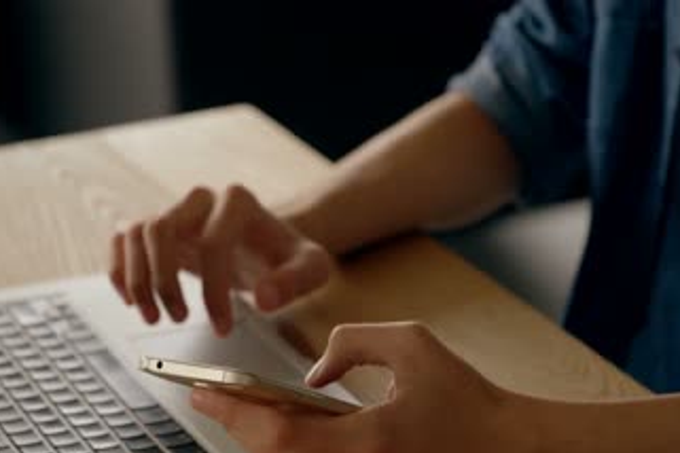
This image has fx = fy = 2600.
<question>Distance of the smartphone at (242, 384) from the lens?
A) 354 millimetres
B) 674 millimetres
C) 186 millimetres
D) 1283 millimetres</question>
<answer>D)</answer>
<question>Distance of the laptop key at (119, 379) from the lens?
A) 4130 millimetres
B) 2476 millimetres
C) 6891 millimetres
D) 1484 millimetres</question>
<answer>D)</answer>
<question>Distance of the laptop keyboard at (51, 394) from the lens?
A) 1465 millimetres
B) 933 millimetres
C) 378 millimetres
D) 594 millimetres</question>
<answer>A)</answer>
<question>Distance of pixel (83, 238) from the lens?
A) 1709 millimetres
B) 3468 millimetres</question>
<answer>A)</answer>
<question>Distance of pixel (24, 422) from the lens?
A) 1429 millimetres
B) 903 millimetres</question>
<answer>A)</answer>
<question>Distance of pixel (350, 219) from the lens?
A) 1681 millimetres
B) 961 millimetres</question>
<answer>A)</answer>
